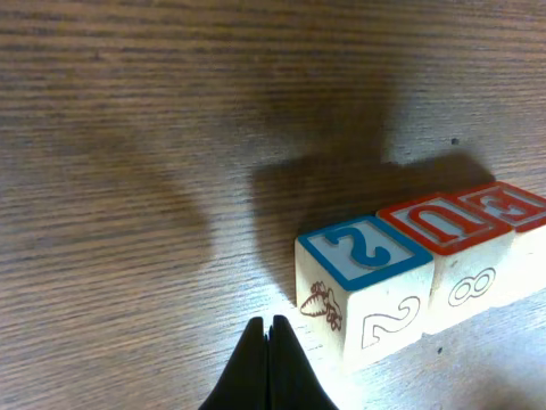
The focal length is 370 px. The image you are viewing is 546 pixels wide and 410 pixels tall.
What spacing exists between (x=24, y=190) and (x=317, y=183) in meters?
0.075

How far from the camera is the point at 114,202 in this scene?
88 mm

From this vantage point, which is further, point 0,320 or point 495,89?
point 495,89

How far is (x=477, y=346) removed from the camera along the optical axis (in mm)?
199

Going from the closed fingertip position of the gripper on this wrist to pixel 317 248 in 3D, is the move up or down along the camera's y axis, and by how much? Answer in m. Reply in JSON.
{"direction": "up", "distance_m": 0.021}

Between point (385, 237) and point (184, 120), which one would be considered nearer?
point (184, 120)

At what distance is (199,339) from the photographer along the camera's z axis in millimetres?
116

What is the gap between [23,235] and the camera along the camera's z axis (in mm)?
83

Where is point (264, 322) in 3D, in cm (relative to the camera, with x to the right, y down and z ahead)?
(-0.3, 4.0, 12.6)

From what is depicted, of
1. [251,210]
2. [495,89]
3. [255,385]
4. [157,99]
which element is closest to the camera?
[255,385]

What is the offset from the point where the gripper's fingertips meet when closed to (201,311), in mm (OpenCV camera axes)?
(-20, -2, 17)

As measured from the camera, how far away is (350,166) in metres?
0.114

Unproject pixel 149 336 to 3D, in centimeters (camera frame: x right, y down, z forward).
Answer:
(-3.6, 3.9, 10.8)

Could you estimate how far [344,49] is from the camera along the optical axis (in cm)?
9.7

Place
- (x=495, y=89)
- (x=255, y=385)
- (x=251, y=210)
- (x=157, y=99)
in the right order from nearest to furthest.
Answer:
(x=255, y=385) < (x=157, y=99) < (x=251, y=210) < (x=495, y=89)

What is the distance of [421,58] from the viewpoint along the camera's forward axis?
0.356 ft

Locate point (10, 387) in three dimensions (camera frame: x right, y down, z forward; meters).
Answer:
(-0.069, 0.048, 0.096)

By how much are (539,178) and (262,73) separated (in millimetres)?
138

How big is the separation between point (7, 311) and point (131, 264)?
0.099ft

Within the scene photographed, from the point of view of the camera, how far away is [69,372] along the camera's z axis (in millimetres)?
102

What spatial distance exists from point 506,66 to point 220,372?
0.468 ft

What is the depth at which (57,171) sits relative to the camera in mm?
81

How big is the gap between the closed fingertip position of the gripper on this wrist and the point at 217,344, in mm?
33

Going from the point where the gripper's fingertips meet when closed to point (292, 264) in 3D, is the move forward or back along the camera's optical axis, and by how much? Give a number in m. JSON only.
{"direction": "forward", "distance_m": 0.025}

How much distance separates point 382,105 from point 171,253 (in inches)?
2.93

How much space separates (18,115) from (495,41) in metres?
0.135
